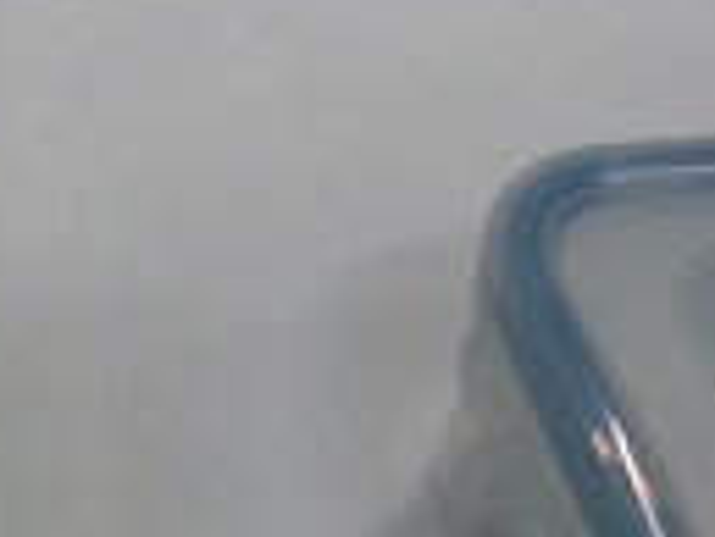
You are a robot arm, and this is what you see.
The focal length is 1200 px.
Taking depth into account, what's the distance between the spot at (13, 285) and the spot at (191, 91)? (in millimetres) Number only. 56
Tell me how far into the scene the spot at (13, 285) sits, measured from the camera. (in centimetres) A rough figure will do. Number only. 18
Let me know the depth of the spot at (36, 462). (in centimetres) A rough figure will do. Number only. 16
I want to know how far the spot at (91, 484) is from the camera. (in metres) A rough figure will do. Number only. 0.16
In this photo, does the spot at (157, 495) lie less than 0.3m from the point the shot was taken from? yep
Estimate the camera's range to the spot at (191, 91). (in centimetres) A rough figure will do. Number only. 22
